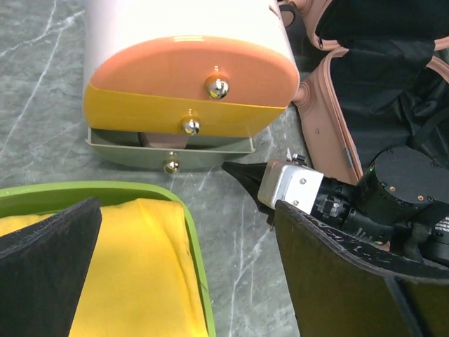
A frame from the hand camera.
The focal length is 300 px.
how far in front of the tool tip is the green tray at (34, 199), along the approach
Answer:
98mm
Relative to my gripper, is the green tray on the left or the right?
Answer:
Left
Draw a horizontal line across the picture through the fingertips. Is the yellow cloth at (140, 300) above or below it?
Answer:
Below
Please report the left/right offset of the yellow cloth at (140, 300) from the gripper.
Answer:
Left 55mm
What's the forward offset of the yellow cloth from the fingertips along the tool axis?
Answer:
14mm
